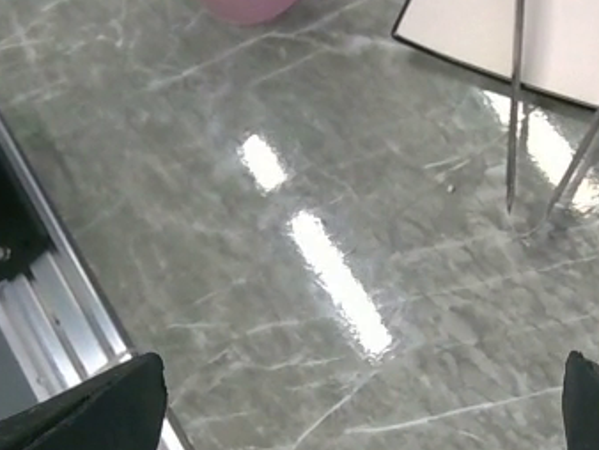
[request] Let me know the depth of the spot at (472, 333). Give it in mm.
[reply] Looks like 429 mm.
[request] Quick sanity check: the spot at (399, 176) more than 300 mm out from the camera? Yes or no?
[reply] Yes
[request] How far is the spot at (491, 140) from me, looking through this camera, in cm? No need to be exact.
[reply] Looks like 44 cm.
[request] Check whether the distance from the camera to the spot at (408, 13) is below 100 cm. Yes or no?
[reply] Yes
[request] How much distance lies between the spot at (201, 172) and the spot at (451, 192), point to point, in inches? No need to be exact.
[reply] About 7 in.
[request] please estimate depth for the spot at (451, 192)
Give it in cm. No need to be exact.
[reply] It's 45 cm away.
